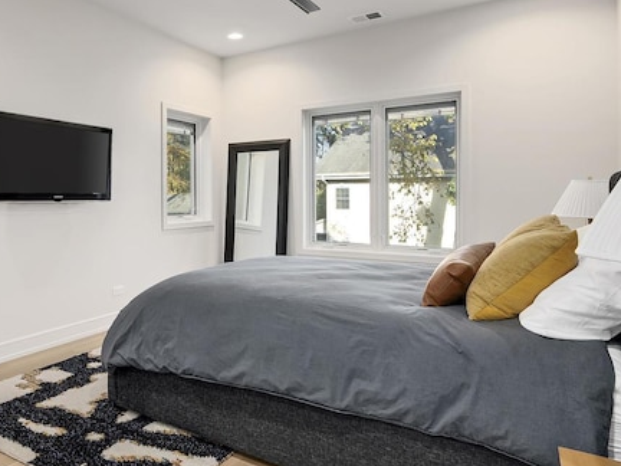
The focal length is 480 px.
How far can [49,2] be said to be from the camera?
3.43m

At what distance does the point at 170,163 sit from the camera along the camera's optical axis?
4.94 meters

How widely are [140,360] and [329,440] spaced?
1.02 m

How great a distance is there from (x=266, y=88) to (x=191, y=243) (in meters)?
1.89

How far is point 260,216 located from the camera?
17.3 feet

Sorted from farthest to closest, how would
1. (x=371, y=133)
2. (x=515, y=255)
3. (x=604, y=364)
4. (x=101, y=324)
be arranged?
(x=371, y=133)
(x=101, y=324)
(x=515, y=255)
(x=604, y=364)

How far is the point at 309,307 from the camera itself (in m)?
2.09

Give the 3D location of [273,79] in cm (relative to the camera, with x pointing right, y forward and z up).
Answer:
(-41, 513, 168)

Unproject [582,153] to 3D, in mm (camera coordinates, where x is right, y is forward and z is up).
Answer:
(2081, 3954, 633)

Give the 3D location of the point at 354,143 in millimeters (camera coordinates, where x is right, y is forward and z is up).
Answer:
(437, 4969, 932)

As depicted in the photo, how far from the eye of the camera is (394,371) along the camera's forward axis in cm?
183

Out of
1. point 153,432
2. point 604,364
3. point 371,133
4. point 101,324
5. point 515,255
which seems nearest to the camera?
point 604,364

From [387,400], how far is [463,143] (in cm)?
305

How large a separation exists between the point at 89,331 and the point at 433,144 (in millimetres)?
3493

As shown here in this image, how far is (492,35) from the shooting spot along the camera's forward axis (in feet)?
13.6

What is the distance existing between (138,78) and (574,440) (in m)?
4.16

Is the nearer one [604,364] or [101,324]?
[604,364]

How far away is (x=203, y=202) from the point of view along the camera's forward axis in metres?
5.35

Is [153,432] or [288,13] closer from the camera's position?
[153,432]

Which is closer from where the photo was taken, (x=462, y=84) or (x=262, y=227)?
(x=462, y=84)

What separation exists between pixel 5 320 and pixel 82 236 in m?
0.86

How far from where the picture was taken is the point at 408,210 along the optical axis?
4730mm

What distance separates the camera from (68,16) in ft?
11.8
